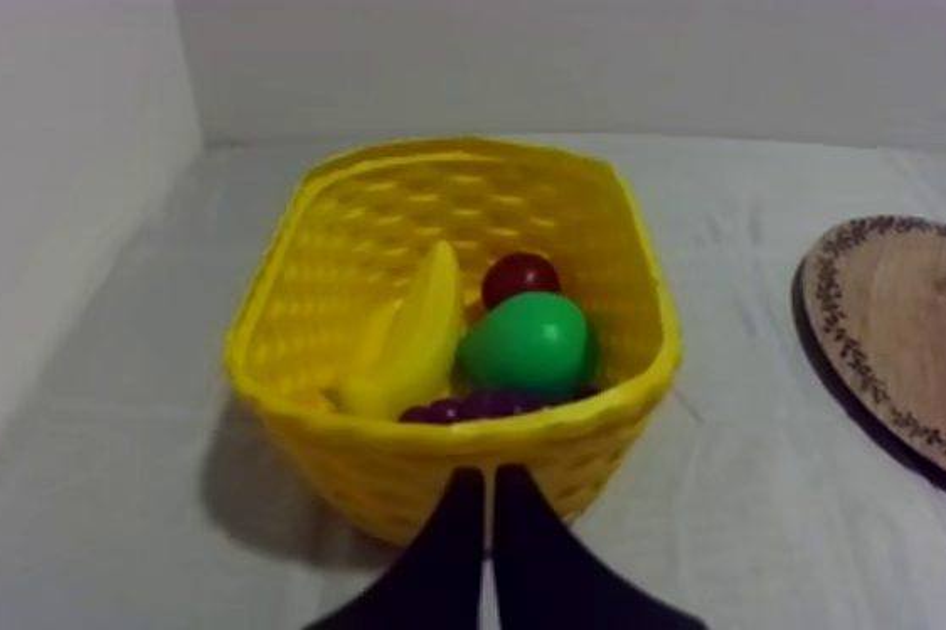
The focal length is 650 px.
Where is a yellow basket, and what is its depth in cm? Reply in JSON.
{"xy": [450, 438], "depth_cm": 21.5}
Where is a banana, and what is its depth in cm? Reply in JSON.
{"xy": [413, 334], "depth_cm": 34.3}
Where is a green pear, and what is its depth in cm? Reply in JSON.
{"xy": [526, 342], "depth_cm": 32.0}
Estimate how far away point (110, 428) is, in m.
0.366
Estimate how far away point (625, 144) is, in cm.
61.9
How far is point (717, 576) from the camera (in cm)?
27.3
